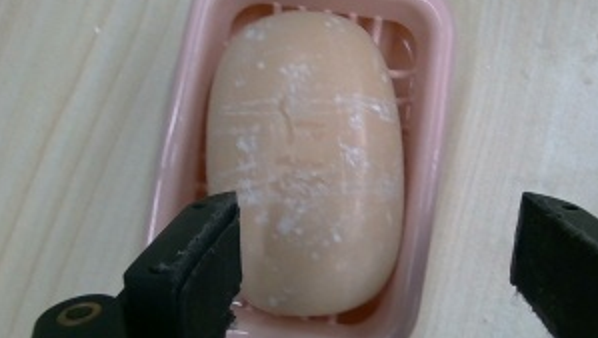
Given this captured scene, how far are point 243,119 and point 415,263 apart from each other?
0.064 metres

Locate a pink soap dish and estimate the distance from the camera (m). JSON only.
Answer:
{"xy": [431, 65], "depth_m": 0.133}

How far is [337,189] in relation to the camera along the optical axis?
0.377 ft

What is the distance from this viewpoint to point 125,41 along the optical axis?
183 mm

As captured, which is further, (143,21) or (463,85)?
(143,21)

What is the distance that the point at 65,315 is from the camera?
0.219 ft

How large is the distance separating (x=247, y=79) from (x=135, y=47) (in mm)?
80

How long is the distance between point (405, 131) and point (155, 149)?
9.7 cm

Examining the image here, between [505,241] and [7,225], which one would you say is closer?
[505,241]

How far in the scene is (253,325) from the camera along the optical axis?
12.8cm

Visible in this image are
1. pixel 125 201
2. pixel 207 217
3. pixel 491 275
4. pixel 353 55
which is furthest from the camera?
pixel 125 201

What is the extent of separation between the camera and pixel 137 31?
0.600 feet

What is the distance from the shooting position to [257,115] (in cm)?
12.1

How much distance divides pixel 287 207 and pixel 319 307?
0.098 ft

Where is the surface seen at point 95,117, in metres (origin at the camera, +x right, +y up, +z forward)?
(-0.079, 0.020, 0.179)

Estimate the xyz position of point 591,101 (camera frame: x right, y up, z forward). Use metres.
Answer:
(0.111, 0.026, 0.156)

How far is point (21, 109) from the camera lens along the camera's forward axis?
0.603ft

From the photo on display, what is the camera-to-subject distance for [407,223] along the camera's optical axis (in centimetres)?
12.7
